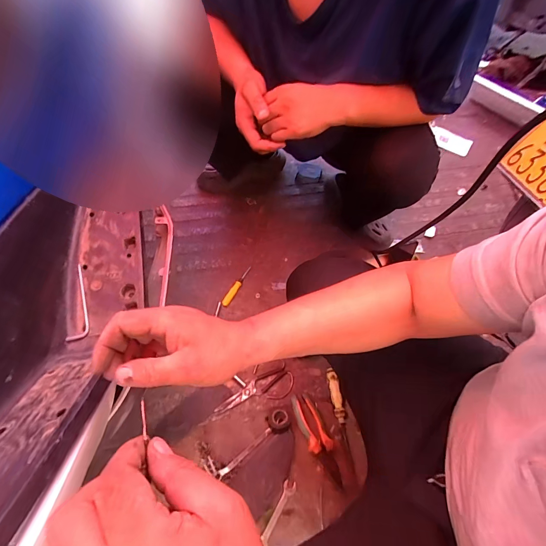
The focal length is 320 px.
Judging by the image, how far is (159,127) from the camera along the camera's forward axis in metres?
0.891

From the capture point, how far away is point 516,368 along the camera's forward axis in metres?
0.278

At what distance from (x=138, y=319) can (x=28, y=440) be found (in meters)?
0.127

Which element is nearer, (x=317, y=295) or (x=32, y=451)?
(x=32, y=451)

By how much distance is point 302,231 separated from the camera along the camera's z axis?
3.445 feet

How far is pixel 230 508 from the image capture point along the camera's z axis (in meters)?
0.189

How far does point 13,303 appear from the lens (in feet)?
1.318

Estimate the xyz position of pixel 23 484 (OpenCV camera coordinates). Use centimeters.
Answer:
(-16.9, 14.3, 21.5)

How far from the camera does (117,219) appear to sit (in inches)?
22.23

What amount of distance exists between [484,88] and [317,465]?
168.0 cm

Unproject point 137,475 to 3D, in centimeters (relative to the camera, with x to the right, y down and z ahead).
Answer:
(-7.9, 11.8, 18.5)

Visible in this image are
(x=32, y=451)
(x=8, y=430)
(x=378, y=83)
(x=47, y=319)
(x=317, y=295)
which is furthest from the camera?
(x=378, y=83)

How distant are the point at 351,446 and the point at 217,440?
1.034ft

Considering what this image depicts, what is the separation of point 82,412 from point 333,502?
2.014ft

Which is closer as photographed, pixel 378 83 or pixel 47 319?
pixel 47 319

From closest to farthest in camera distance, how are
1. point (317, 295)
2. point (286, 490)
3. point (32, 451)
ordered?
point (32, 451)
point (317, 295)
point (286, 490)

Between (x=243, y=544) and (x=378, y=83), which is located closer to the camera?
(x=243, y=544)

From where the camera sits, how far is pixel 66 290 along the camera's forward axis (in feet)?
1.667

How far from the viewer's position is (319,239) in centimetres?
103.3

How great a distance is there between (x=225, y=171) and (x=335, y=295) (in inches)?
31.48

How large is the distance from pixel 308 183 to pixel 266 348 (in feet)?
3.127

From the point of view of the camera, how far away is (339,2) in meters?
0.455

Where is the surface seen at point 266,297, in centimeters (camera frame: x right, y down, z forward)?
(-2.0, 7.3, 92.8)
